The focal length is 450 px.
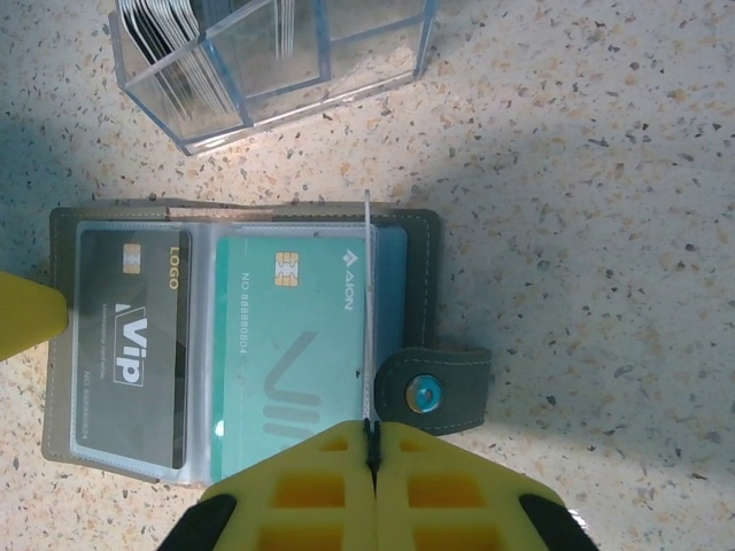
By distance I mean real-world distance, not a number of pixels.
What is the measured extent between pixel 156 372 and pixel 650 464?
162 millimetres

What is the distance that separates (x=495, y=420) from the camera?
13.7 cm

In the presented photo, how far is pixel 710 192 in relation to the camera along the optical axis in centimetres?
12.0

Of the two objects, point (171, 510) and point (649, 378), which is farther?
point (171, 510)

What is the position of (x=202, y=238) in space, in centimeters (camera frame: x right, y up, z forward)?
(-5.8, 1.5, 15.7)

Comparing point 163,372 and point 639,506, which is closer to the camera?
point 639,506

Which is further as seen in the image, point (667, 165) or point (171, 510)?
point (171, 510)

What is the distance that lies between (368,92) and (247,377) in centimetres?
10.3

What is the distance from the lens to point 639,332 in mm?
125

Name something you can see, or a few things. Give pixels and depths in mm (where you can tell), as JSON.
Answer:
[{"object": "thin sheet", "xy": [368, 299]}, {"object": "credit cards", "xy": [293, 356], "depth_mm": 145}]

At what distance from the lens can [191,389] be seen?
0.16 metres

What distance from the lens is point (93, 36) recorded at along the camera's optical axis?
0.19m

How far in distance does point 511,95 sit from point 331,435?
0.367 ft

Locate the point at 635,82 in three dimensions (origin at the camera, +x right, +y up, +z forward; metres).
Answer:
(0.075, 0.056, 0.126)

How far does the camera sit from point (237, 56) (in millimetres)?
122

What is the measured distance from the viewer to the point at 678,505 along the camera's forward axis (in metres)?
0.12

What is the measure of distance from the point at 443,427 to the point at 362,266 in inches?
2.06

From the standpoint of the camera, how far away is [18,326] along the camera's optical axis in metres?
0.14
